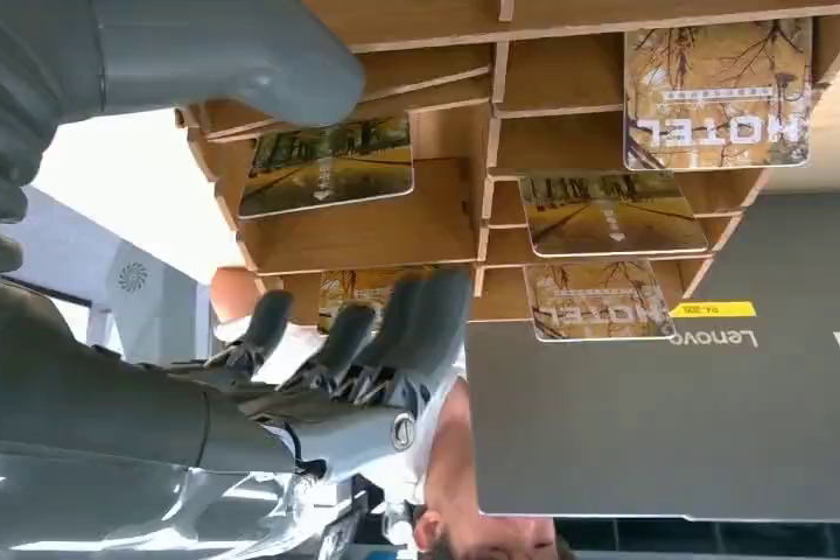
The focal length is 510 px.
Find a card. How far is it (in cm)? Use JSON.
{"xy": [718, 78], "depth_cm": 15.5}
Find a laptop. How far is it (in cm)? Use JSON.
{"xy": [694, 426], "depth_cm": 33.3}
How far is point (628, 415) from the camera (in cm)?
34.1
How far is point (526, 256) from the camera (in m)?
0.22
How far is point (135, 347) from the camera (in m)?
1.42
